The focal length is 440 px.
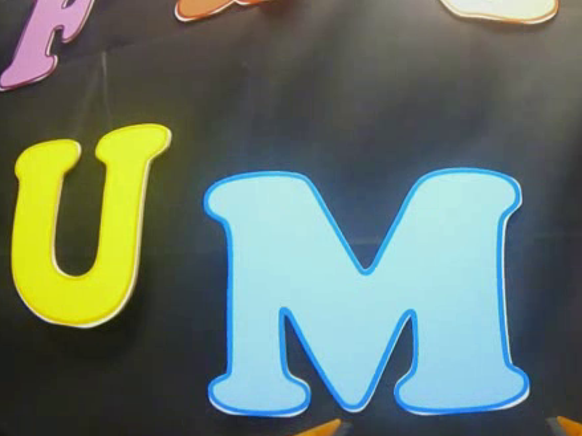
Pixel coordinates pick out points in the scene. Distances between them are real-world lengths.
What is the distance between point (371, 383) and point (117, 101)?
1.824 ft

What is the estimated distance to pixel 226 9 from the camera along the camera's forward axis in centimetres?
58.4

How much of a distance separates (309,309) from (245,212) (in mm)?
142

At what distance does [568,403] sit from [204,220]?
1.589 feet

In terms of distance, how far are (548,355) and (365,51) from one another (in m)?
0.477

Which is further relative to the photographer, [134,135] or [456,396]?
[134,135]

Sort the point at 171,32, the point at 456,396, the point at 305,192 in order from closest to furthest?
the point at 456,396 < the point at 305,192 < the point at 171,32

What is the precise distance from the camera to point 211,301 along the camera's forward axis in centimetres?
47.7

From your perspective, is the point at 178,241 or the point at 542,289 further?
the point at 178,241

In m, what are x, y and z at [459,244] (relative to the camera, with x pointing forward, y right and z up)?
(0.417, 0.176, -0.031)

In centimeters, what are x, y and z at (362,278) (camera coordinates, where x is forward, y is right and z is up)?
(43.4, 7.4, -7.2)

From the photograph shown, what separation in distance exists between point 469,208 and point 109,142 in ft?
1.628

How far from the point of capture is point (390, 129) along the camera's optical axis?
1.545 feet

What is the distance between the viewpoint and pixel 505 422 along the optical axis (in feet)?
1.206

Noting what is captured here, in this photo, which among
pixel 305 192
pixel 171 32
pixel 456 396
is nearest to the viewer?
pixel 456 396

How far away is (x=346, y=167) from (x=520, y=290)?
9.73 inches

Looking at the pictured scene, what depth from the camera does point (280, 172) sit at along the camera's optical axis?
1.588 ft

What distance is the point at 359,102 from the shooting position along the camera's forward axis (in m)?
0.489

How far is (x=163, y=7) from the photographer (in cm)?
62.0

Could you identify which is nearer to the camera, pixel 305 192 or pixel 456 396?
pixel 456 396

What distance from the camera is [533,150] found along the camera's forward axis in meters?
0.422

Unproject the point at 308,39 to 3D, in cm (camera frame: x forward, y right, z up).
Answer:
(53.2, 0.4, 27.2)

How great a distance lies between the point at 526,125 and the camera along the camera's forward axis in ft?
1.416
